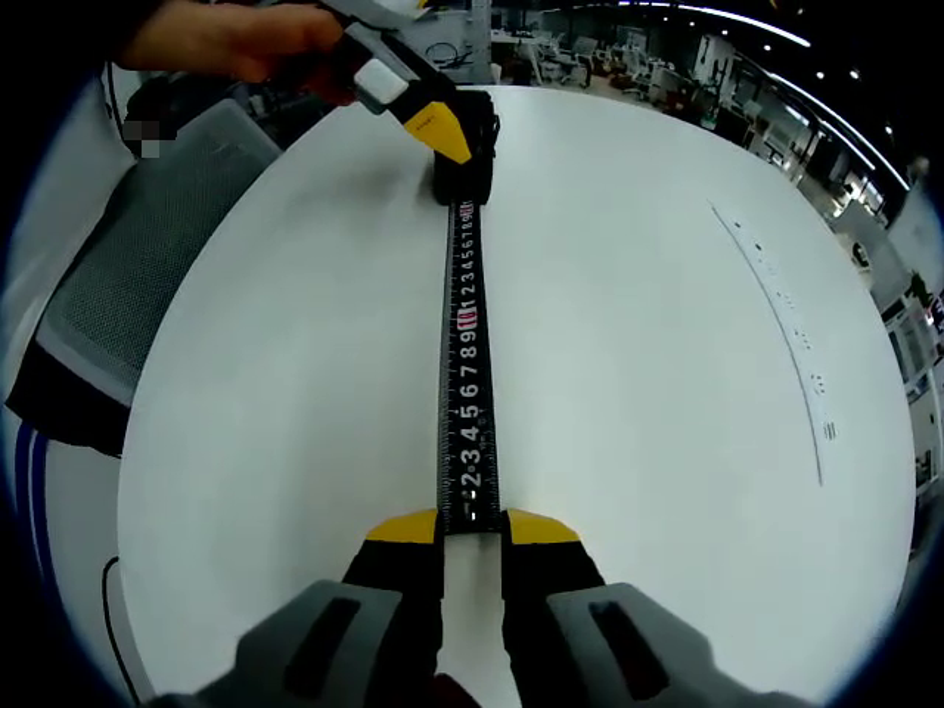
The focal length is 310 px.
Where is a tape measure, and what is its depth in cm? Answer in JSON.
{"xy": [469, 505], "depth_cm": 11.1}
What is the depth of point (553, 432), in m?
0.144
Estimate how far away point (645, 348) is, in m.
0.165
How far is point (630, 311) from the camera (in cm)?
17.7
